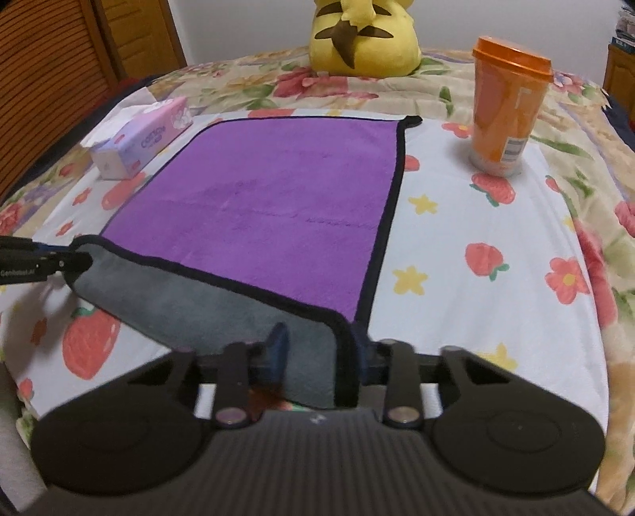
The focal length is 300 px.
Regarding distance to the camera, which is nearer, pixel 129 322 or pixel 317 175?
pixel 129 322

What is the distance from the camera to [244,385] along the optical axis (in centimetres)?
6.9

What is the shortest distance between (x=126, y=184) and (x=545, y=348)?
490 mm

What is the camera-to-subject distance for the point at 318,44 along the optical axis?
18.84 inches

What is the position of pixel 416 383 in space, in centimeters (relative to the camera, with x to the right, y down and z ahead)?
(2.5, 3.2, 6.9)

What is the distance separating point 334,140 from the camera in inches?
12.37

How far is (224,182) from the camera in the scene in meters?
0.287

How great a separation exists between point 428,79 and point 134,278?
0.604 m

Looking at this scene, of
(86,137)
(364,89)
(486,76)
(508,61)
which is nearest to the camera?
(508,61)

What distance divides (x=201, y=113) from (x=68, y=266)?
0.447 m

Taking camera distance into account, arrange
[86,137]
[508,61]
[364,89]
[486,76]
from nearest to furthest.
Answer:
1. [508,61]
2. [486,76]
3. [86,137]
4. [364,89]

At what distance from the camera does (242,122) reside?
38.2 cm

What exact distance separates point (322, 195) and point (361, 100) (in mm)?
292

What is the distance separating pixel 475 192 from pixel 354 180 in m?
0.116

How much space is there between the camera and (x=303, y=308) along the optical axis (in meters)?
0.154

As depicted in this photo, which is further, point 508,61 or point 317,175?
point 317,175

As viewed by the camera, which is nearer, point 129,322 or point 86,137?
point 129,322

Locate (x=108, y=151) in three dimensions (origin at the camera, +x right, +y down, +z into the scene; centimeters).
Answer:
(-29.4, -15.2, 31.0)

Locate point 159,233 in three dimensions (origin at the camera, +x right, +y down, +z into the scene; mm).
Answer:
(-153, -26, 250)

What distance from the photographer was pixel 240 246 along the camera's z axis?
0.744ft

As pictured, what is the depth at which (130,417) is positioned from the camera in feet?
0.156

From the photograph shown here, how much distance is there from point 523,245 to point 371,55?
1.532 ft

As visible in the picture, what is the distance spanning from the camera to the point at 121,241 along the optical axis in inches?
9.85
